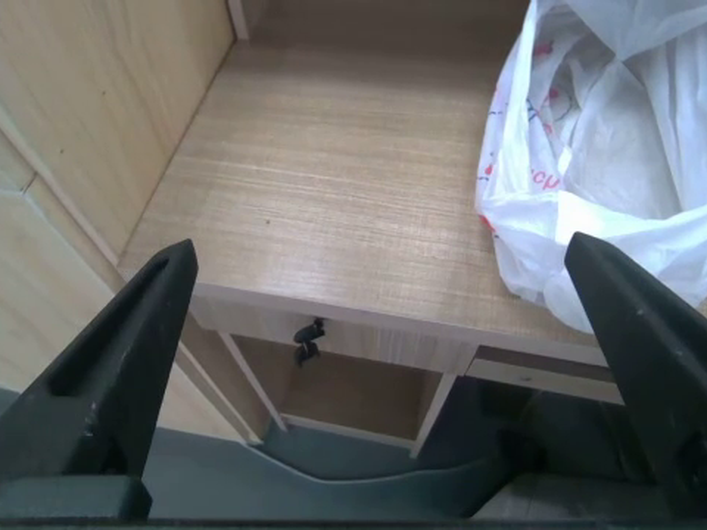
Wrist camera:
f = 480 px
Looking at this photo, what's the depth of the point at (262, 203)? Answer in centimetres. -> 43 centimetres
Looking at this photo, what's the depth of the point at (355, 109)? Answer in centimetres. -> 50 centimetres
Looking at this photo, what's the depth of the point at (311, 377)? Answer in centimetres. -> 93 centimetres
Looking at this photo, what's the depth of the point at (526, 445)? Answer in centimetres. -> 97 centimetres
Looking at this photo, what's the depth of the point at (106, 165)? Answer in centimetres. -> 37 centimetres
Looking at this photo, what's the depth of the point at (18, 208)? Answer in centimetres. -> 32 centimetres
